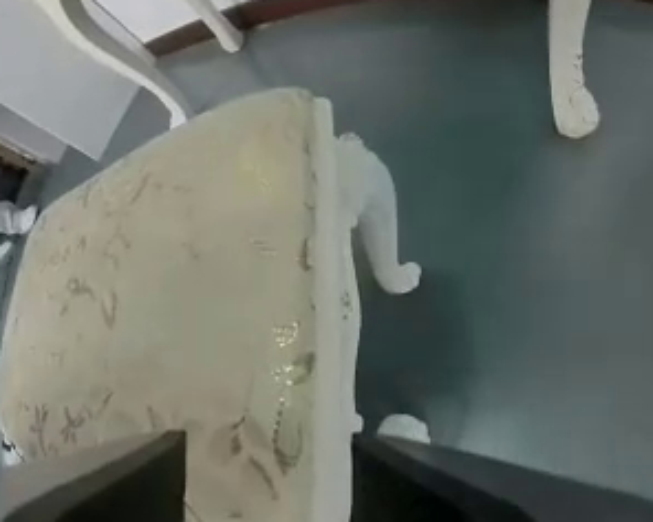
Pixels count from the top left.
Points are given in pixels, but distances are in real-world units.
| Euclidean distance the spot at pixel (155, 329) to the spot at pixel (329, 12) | 106.6 cm. |
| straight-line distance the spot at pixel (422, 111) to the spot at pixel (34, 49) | 141.8 cm. |
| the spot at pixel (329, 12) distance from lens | 87.5 cm. |
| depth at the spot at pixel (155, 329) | 15.5 cm. |
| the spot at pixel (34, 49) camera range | 85.6 cm. |
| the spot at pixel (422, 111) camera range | 64.3 cm. |
